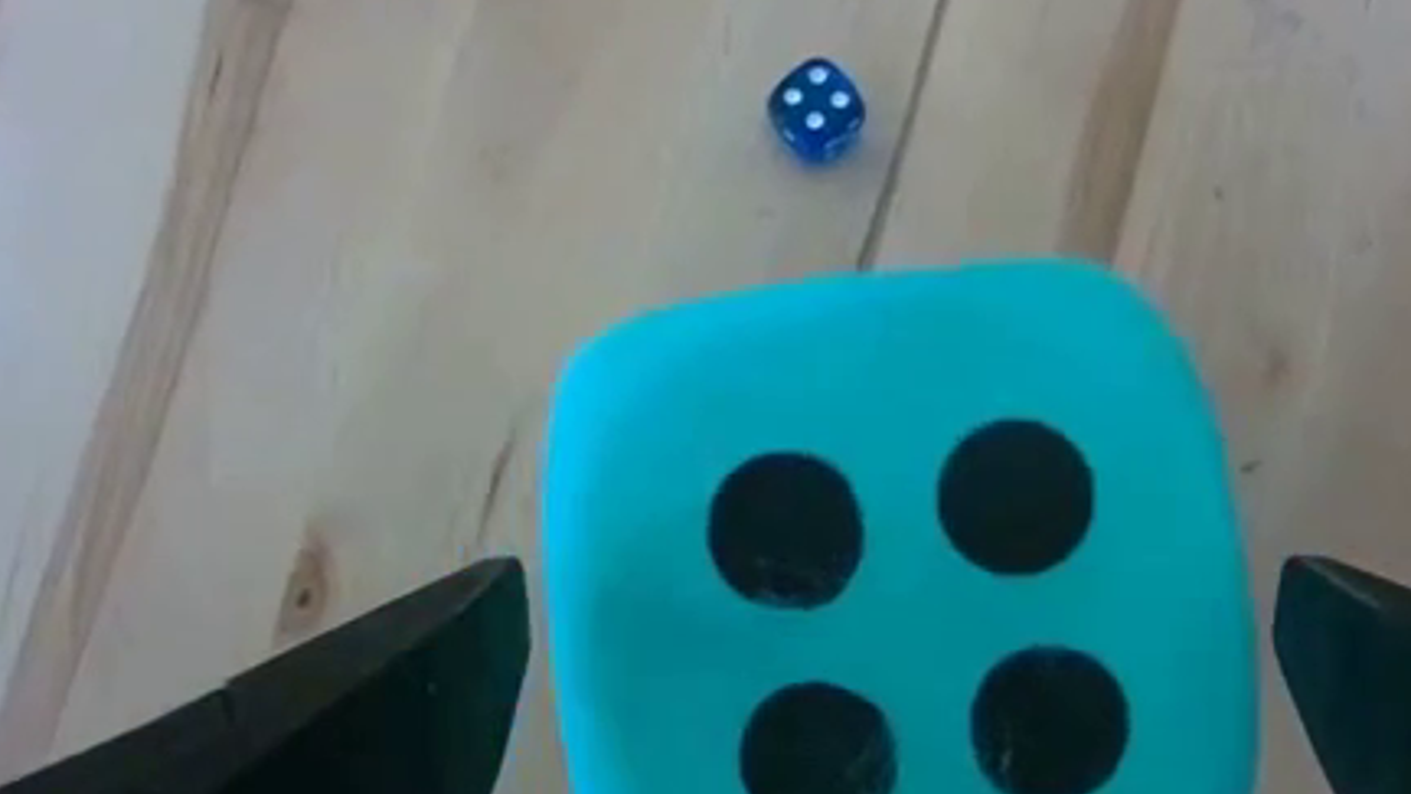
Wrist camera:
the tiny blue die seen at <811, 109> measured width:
1.6 cm
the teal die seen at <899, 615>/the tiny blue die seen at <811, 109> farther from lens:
the tiny blue die
